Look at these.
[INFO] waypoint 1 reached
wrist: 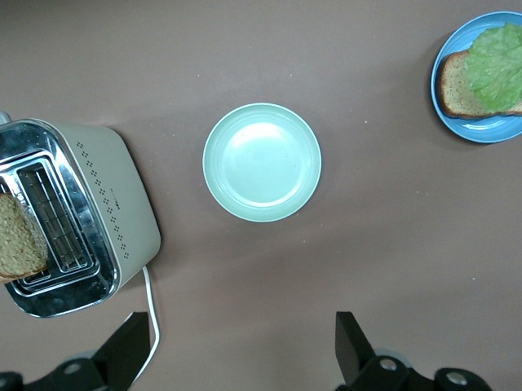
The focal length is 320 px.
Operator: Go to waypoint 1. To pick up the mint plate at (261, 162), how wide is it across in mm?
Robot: 200
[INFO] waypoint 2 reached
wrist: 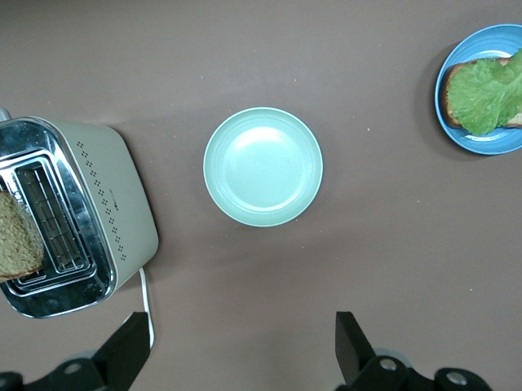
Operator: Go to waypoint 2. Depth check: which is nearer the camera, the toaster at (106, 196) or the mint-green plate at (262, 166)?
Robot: toaster
